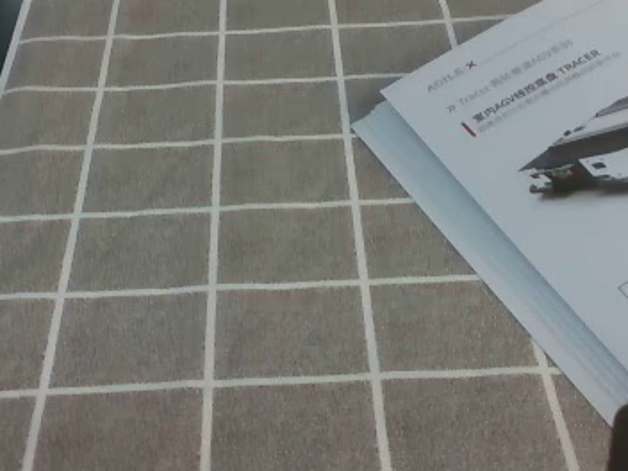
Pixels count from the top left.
1. Tell me the distance from the camera to the point at (239, 31). Give it in millimetres.
470
2. What's the straight distance from the point at (329, 195) over to the point at (193, 405) in millimetres?
101
3. depth from camera for the point at (56, 229)
Give it in millimetres.
369
4. I need the actual distance from the point at (239, 309) to the point at (605, 9), not the on-screen one. Give it in millimetres.
184
5. Please compute the straight-line distance between the point at (134, 148) and the point at (56, 229). Give it in millimetres.
51
6. I'm checking: the point at (239, 309) further than 230 mm from the camera?
Yes
7. What's the camera depth reading for the point at (329, 195) in millimetres?
378
8. How far from the camera would you say the point at (605, 9) is in millimetres?
408
